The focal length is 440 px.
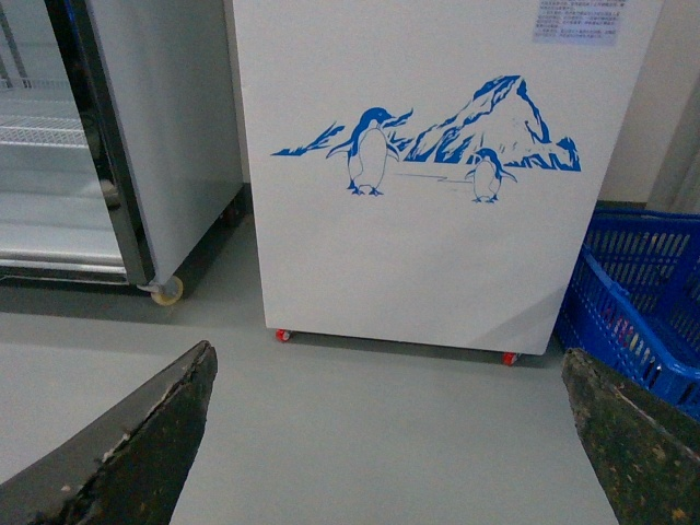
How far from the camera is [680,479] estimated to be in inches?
2.69

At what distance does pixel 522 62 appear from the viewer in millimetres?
523

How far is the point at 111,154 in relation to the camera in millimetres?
663

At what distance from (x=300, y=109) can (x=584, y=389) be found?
1.843ft

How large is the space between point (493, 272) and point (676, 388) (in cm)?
27.8

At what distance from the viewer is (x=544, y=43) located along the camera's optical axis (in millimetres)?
511

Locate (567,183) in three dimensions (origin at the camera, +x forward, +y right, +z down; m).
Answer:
(0.592, 0.296, -0.117)

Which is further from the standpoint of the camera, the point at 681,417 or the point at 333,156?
the point at 333,156

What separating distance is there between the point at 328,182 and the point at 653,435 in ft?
1.929

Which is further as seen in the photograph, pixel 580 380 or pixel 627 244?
pixel 627 244

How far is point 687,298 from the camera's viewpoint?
0.874 m

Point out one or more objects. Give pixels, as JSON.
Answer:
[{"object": "tall grey cabinet", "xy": [165, 143]}, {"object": "fridge", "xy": [438, 252]}]

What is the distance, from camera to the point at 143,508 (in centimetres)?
7.3

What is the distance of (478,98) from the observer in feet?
1.803

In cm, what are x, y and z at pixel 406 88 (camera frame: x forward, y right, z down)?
(55.3, 7.2, -23.0)

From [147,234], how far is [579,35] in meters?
0.707

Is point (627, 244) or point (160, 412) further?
point (627, 244)

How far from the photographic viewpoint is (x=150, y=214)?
76.1cm
